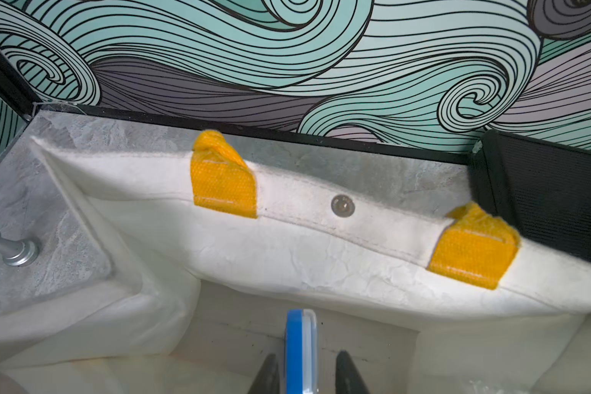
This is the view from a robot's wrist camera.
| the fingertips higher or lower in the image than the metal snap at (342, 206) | lower |
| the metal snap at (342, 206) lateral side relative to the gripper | right |
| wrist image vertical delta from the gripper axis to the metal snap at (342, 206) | up: 3 cm |
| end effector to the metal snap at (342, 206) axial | 7 cm |
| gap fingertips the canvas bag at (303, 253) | 7 cm |
